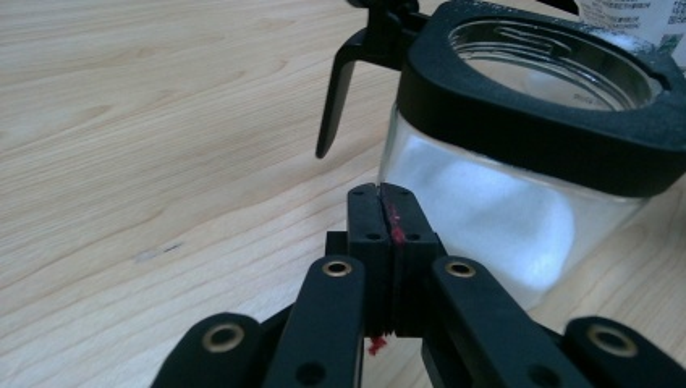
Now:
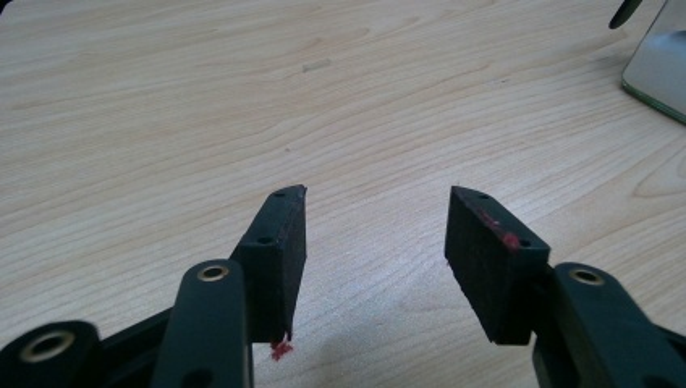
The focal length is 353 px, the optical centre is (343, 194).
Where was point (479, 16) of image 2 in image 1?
[208, 102]
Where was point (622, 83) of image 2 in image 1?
hidden
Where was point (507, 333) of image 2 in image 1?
on the gripper
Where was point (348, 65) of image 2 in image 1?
out of view
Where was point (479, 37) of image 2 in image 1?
[183, 146]
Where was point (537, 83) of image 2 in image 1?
[227, 248]
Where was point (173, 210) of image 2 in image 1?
out of view
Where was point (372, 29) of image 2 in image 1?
[11, 135]
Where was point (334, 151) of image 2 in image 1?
out of view
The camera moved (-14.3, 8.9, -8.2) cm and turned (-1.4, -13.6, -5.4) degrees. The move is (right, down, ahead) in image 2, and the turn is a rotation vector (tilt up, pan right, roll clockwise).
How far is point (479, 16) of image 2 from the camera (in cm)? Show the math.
Same point in image 1: (208, 102)
Lens distortion: small
Without the rotation = (208, 102) rotated by (1.4, 13.6, 5.4) degrees = (306, 90)
Disparity in x = 306 - 479 = -173 px
Pixels from centre = 306 - 343 = -37 px
Depth = (focal length * move right - pixels from centre * move ahead) / disparity = (353 * (-14.3) - (-37) * (-8.2)) / (-173) = (-5047.9 - 303.4) / (-173) = -5351.3 / (-173) = 30.9 cm
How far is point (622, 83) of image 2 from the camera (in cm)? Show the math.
Same point in image 1: hidden, so can't triangulate
Depth ~ 22.5 cm
